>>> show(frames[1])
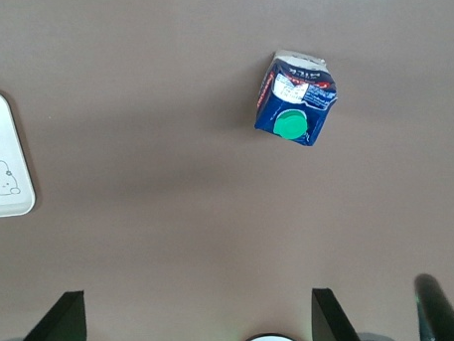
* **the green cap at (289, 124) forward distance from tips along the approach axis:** 9.4 inches
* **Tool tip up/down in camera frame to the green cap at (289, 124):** up
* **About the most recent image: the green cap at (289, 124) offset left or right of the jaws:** 3.2 inches right
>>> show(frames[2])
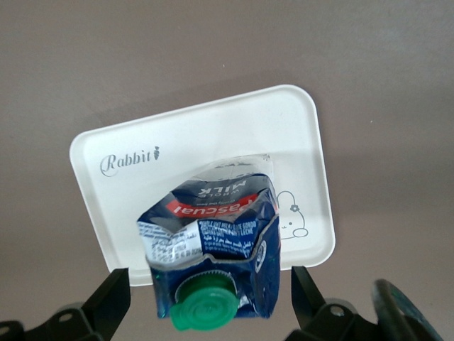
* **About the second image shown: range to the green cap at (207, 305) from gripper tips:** 1.2 inches
